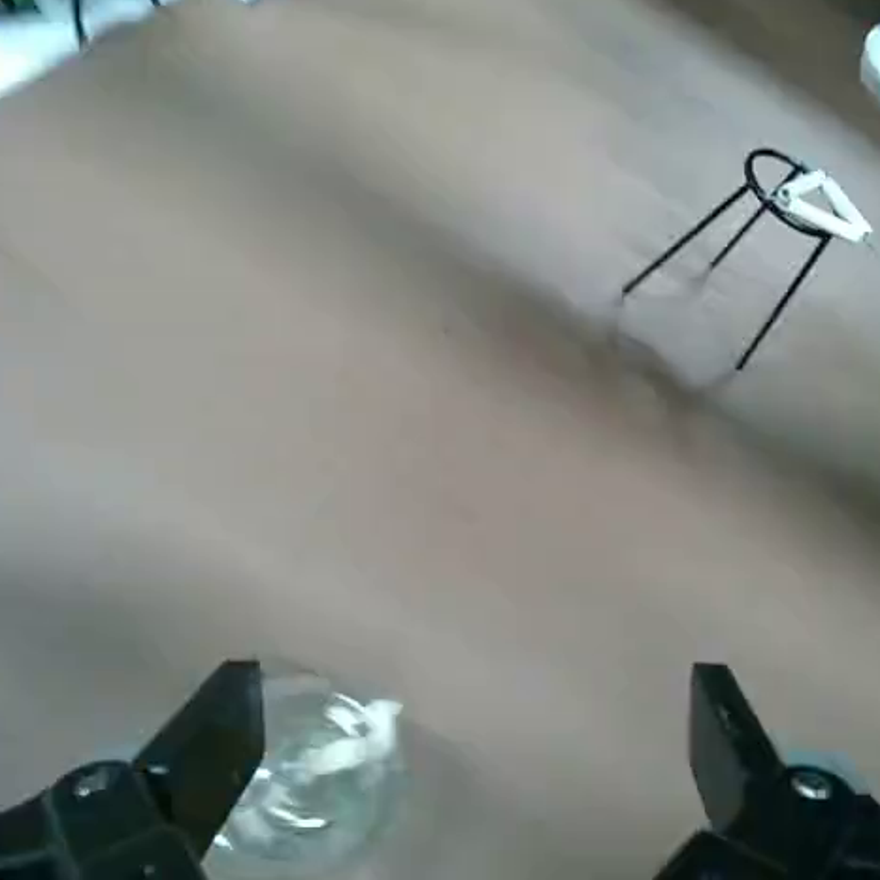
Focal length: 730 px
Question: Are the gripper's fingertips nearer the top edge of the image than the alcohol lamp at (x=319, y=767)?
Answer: Yes.

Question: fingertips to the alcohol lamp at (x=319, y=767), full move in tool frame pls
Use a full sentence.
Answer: Seen from the gripper's frame, the fingertips reach the alcohol lamp at (x=319, y=767) by moving 8.3 centimeters left, 11.6 centimeters down and 15.1 centimeters forward.

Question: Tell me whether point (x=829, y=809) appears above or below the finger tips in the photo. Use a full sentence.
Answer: In the photo, point (x=829, y=809) is below the finger tips.

